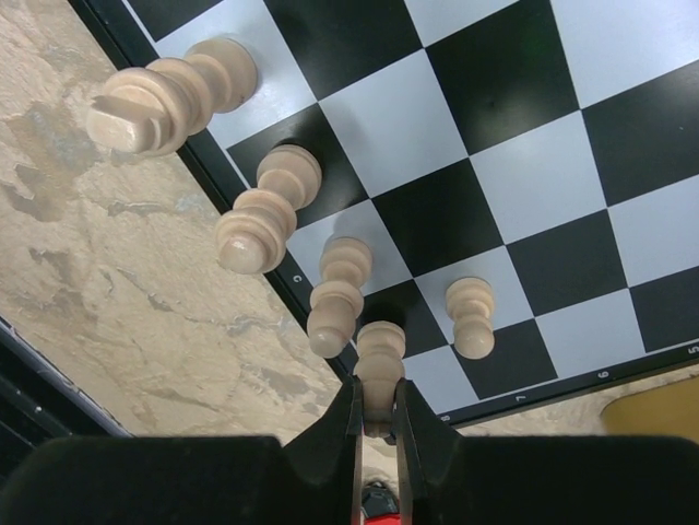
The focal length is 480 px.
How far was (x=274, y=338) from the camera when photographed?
0.203 m

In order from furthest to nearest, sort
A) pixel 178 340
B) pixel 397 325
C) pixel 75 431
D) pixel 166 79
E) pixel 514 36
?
pixel 75 431 > pixel 178 340 > pixel 397 325 > pixel 514 36 > pixel 166 79

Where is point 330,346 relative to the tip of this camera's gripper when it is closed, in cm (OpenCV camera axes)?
(-1.5, -1.7, -2.4)

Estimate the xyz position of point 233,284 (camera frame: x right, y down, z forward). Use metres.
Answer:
(-0.045, 0.009, 0.190)

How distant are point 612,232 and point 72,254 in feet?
0.642

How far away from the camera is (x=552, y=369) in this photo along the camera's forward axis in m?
0.171

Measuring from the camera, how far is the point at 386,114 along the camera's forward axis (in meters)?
0.130

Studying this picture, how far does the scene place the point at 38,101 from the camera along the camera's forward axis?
6.34 inches

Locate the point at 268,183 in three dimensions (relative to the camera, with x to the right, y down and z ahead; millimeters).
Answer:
(-21, -20, 125)

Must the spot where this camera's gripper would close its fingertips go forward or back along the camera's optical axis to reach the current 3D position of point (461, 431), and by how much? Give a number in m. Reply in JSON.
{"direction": "forward", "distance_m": 0.064}

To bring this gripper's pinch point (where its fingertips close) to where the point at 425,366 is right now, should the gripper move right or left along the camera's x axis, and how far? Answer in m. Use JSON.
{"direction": "right", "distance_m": 0.019}

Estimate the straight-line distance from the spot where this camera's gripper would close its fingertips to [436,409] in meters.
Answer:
0.055

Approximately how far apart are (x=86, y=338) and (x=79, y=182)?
78 mm

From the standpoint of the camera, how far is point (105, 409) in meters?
0.243

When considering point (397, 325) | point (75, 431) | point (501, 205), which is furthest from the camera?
point (75, 431)

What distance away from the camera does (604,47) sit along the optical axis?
4.47 inches

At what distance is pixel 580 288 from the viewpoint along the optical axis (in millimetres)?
151

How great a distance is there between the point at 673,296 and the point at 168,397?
217 millimetres

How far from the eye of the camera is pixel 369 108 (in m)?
0.130

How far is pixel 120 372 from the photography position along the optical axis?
0.743 feet

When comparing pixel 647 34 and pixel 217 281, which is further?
pixel 217 281

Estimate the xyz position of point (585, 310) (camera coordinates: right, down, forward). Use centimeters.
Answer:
(8.1, 1.6, 15.5)

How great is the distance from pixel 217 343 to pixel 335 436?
0.131 meters

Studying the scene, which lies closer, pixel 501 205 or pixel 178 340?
pixel 501 205

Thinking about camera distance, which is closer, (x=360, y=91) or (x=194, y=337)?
(x=360, y=91)

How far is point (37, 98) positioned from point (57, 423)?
0.167m

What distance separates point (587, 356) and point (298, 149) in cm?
12.4
